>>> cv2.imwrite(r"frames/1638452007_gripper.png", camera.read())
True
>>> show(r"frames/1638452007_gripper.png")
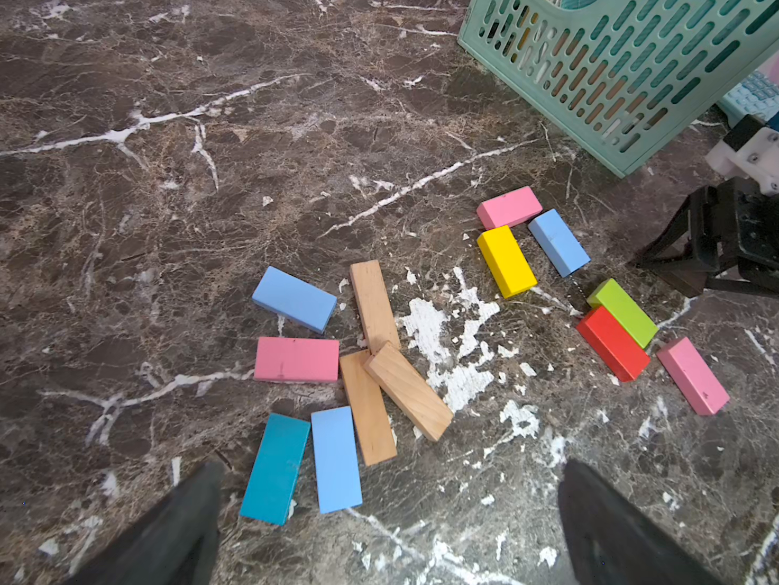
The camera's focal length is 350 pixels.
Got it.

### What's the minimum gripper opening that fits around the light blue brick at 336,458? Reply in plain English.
I'd estimate 2.9 centimeters.

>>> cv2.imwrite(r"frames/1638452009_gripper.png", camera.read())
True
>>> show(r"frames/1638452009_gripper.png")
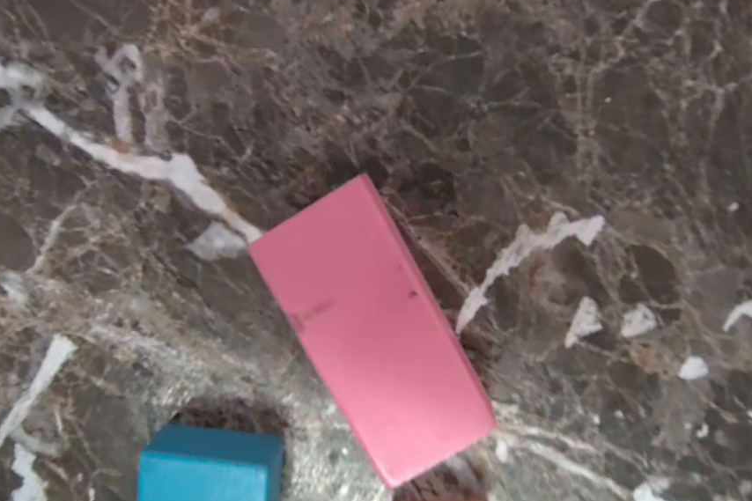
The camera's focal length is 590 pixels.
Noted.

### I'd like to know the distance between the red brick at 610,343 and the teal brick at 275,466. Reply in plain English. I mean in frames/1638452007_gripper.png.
Around 29.2 centimeters, point to point.

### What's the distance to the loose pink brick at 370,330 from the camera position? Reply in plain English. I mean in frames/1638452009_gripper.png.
It's about 12.8 centimeters away.

